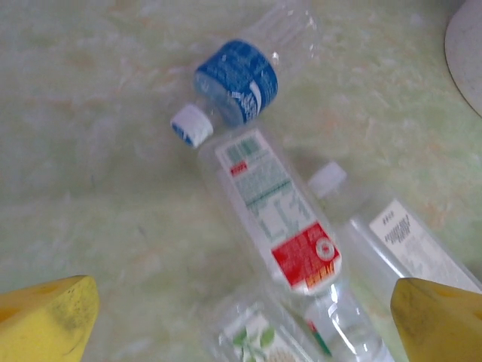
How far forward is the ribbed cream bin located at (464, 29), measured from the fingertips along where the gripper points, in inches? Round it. About 12 in.
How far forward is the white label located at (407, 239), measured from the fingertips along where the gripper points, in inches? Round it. About 4 in.
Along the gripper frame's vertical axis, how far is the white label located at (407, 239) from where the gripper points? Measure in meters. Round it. In the gripper frame, the vertical correction needed to align with the white label located at (407, 239) is 0.07 m down.
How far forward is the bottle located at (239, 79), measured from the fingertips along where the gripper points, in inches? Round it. About 7 in.
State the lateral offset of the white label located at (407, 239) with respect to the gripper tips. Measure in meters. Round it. Around 0.12 m to the right.
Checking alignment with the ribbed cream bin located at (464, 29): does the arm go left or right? For the ribbed cream bin located at (464, 29), it's right.
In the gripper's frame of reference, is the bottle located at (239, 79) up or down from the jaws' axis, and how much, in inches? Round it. The up/down move of the end effector in its own frame that lines it up with the bottle located at (239, 79) is 1 in up.
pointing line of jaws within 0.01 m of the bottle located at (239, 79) No
